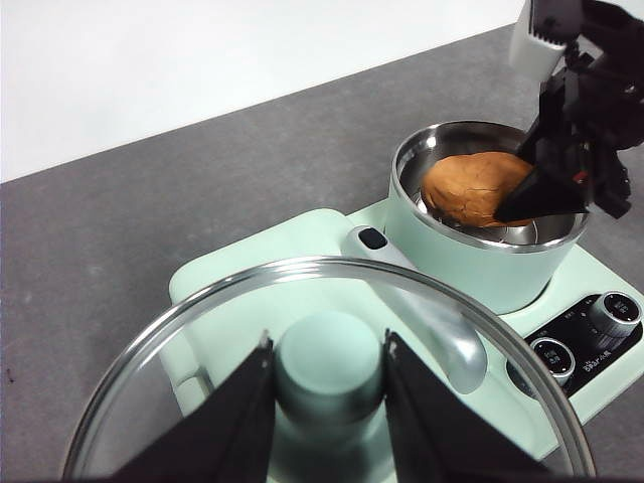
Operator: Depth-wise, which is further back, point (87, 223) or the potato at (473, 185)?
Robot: point (87, 223)
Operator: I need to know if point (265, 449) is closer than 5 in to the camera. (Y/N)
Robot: Y
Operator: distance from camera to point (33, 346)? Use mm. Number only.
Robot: 416
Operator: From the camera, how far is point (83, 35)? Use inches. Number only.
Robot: 20.3
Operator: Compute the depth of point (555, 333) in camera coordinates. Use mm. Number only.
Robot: 368
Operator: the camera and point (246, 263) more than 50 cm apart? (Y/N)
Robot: N
